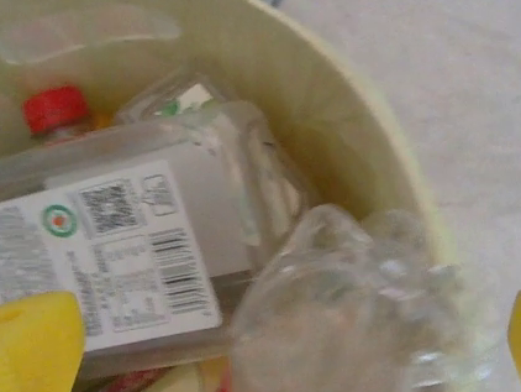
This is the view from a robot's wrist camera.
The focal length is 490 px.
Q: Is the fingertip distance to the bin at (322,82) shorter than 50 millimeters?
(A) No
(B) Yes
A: A
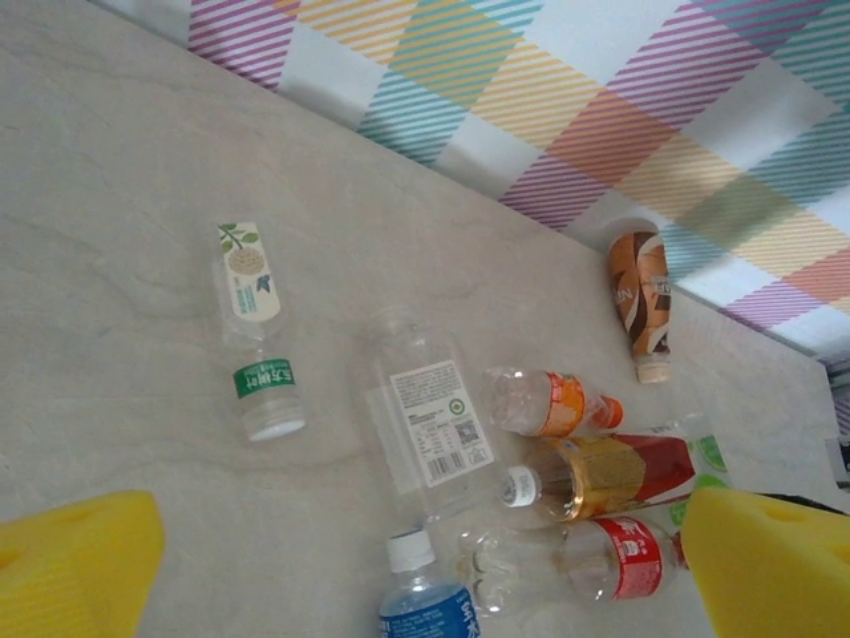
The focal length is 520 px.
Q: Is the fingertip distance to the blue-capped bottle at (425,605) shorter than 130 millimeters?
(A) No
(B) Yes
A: A
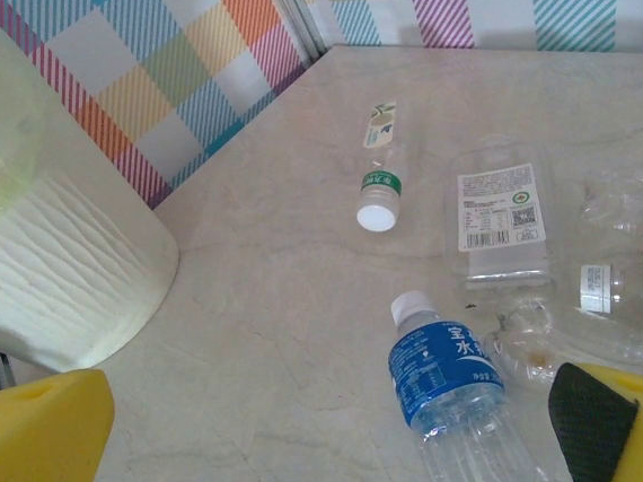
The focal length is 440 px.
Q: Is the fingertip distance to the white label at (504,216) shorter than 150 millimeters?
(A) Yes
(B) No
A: B
